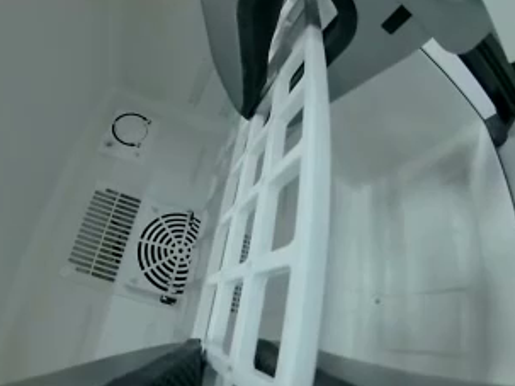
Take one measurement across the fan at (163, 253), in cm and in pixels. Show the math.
Real span ≈ 7.8 cm
Edge pixels: (155, 287), (174, 213)
Apparent span = √((174 - 155)² + (287 - 213)²) = 76 px
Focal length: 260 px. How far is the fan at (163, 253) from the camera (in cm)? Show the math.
Distance from the camera = focal length × real span / apparent span = 260 × 7.8 / 76 = 26.7 cm
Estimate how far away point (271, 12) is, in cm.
10.5
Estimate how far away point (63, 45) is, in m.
0.148
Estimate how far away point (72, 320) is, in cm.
20.7
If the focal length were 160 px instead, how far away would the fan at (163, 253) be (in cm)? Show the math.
Distance from the camera = focal length × real span / apparent span = 160 × 7.8 / 76 = 16.4 cm
